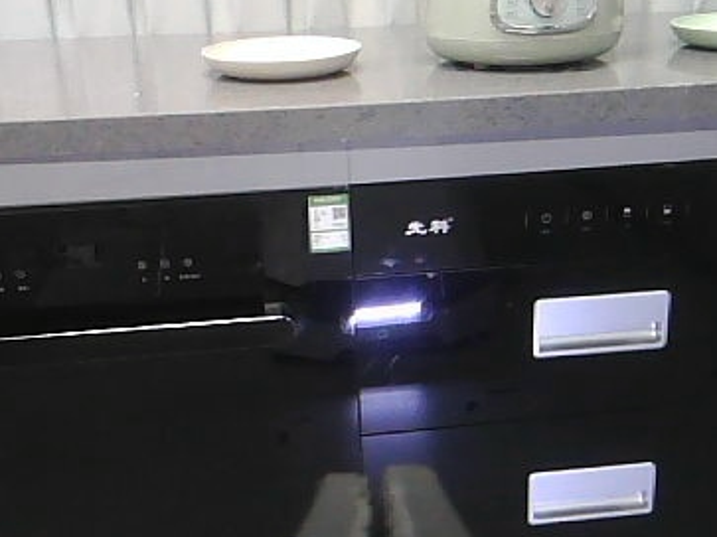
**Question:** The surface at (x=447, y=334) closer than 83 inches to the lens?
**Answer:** yes

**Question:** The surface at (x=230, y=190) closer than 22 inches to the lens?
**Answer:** no

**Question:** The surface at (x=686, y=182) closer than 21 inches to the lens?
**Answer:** no

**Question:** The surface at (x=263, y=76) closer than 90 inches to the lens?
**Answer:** yes

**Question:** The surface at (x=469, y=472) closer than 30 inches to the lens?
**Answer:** no

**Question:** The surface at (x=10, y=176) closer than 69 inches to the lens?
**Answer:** yes

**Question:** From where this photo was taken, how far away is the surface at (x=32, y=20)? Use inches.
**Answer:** 62.3

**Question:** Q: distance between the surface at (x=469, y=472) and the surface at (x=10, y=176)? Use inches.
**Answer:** 25.2

